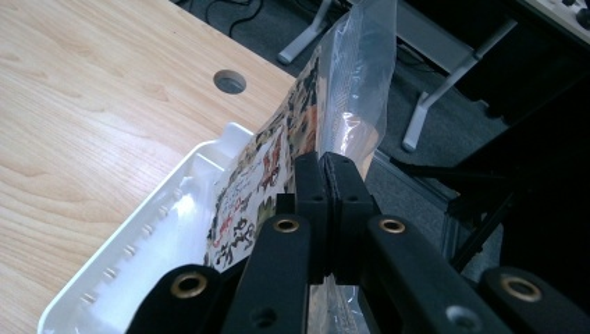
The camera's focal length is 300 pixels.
Input: Would you say the spot at x=157, y=220 is behind the spot at x=394, y=201, depth-wise, from the camera's view? Answer yes or no.
Output: No.
Input: What is the depth value of the spot at x=77, y=35?
Output: About 40.6 cm.
Input: Compared to the spot at x=322, y=221, how much farther from the lens is the spot at x=173, y=16?
Output: About 40.3 cm.
Input: How far into the scene is the spot at x=73, y=317, counting from the camera?
Output: About 25.4 cm.
Input: How far into the scene is the spot at x=379, y=174, counting from the camera?
Output: About 125.0 cm.
Input: How much distance lies between the spot at x=379, y=174 and the spot at x=157, y=220, point to point?
Output: About 105.5 cm.
